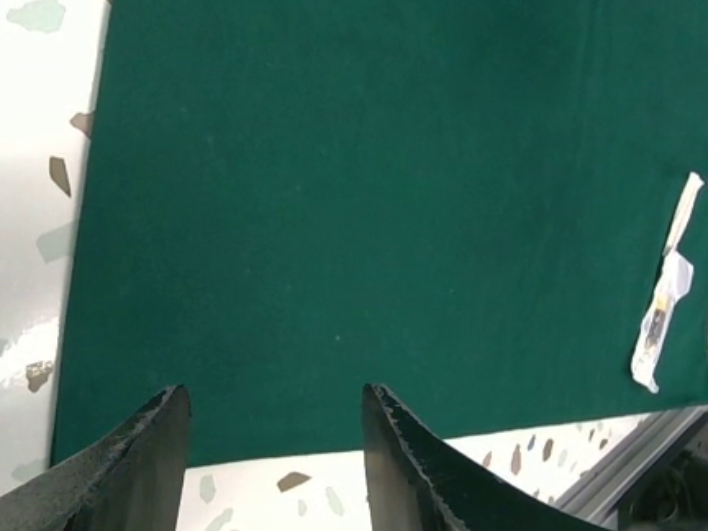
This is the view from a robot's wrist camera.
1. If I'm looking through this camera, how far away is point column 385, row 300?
11.8 inches.
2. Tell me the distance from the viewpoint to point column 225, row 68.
8.9 inches.
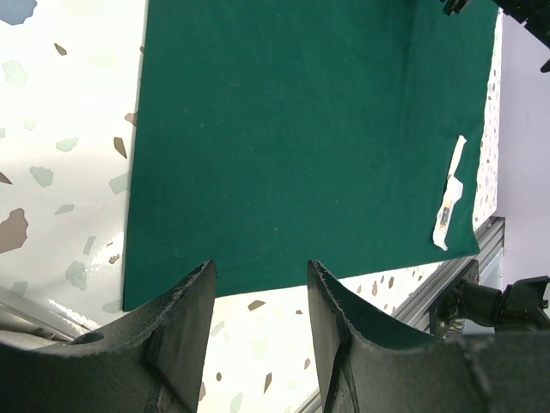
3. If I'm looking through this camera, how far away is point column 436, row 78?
17.7 inches.
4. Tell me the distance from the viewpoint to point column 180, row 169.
8.5 inches.
